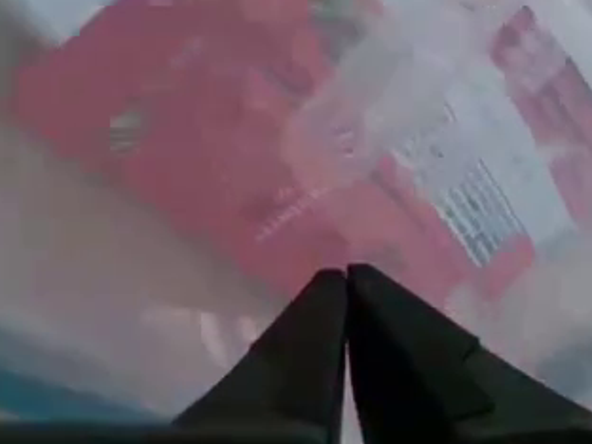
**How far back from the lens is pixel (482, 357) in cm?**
It's roughly 7.3 centimetres from the lens.

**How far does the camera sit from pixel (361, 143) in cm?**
It's about 16.5 centimetres away.

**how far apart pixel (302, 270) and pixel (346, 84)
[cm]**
I'd say 5.2 centimetres.

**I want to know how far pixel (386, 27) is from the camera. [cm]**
Roughly 15.4 centimetres.

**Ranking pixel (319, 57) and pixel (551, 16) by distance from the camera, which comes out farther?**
Pixel (551, 16), I'd say.

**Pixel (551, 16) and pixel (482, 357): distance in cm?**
Roughly 13.7 centimetres.

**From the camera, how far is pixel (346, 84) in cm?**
Roughly 15.6 centimetres.

